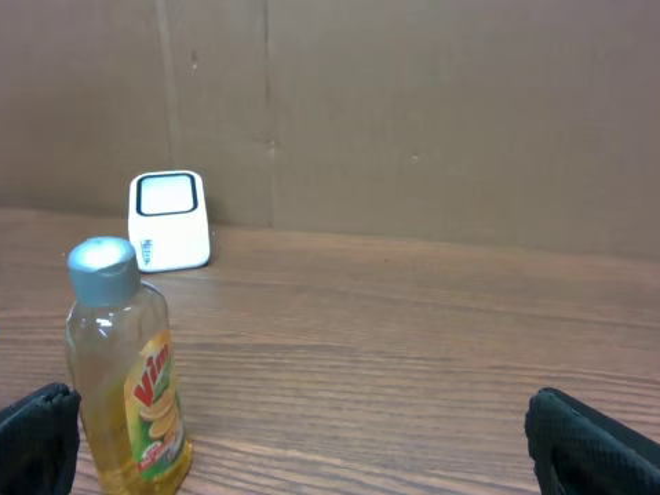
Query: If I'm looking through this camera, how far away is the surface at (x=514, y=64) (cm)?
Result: It's 52.2 cm away.
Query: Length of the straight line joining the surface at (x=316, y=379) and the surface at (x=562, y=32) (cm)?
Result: Around 46.0 cm.
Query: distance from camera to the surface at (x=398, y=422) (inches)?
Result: Looks like 13.0 in.
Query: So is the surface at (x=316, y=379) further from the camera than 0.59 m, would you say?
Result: No
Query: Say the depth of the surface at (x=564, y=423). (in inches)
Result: Around 3.3 in.
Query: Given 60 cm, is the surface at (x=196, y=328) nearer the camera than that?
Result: Yes
